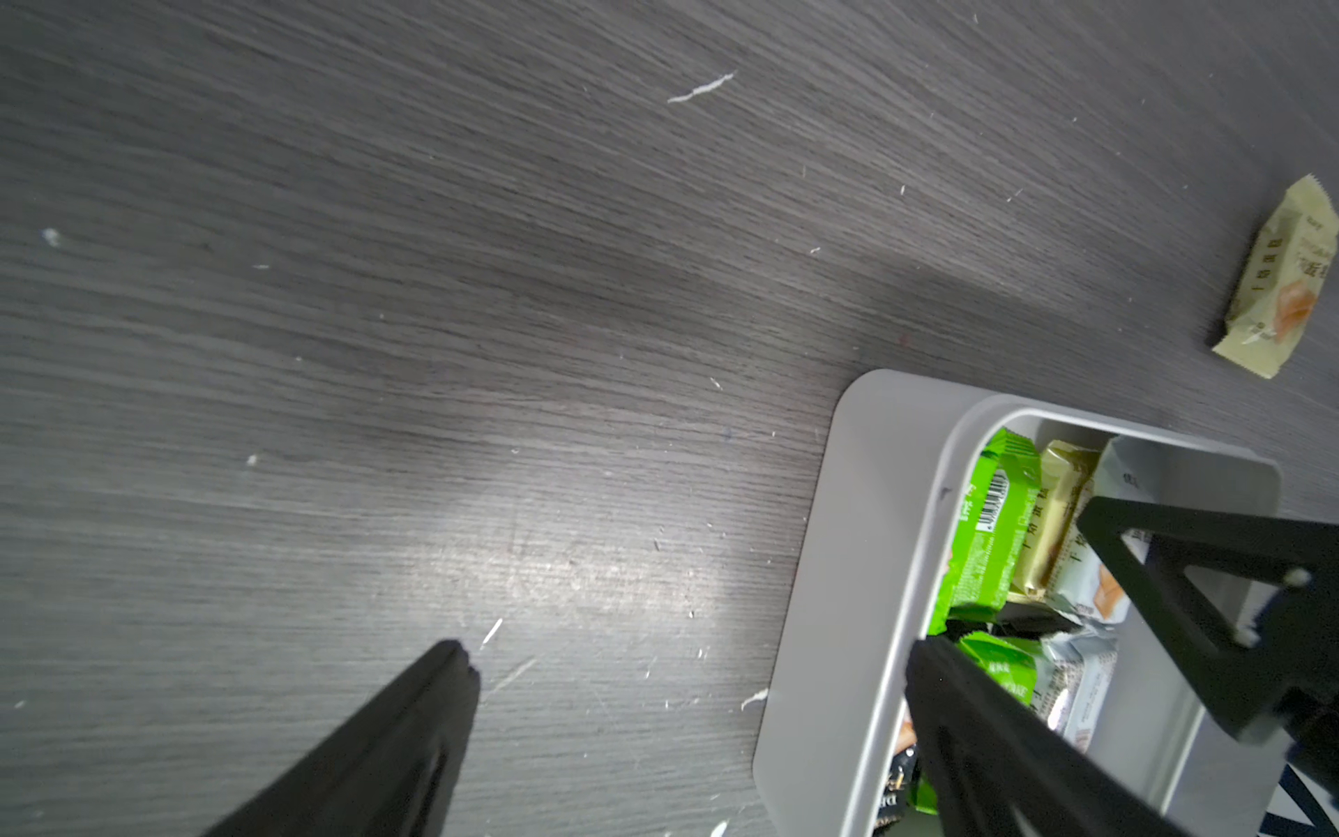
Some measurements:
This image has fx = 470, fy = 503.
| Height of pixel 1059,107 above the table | 0mm |
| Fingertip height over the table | 68mm |
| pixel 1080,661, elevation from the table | 31mm |
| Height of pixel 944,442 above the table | 51mm |
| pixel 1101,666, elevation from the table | 31mm |
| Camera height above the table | 146mm |
